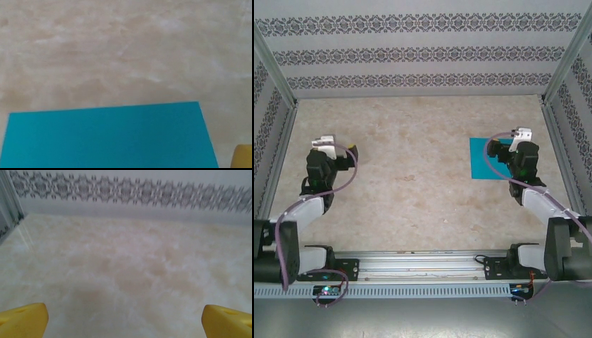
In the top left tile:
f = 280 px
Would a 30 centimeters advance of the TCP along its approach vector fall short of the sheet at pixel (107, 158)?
Nope.
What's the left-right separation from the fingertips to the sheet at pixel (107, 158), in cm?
right 1.3
